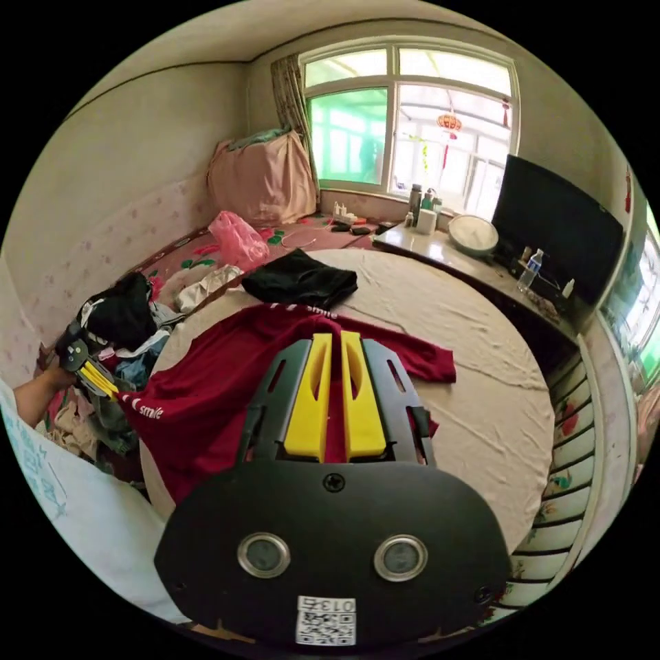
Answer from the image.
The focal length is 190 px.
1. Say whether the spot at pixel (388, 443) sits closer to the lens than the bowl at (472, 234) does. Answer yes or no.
Yes
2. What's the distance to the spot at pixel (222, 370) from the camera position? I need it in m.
About 0.419 m
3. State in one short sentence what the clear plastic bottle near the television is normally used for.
It is normally used for holding water or another drink.
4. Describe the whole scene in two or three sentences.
A dark red long-sleeved garment with white lettering is spread over a round, cream-covered surface, with a folded black garment beside it. A hand at the left holds a yellow-fingered gripper at one end of the red garment, and another gripper is in the foreground. Around them are piles of clothes, a pink plastic bag, a large window and a black television on a cabinet.
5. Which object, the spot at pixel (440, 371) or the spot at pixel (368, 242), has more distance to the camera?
The spot at pixel (368, 242)
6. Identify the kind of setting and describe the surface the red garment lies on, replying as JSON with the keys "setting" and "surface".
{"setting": "a room in a home", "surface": "a round surface covered with cream cloth"}
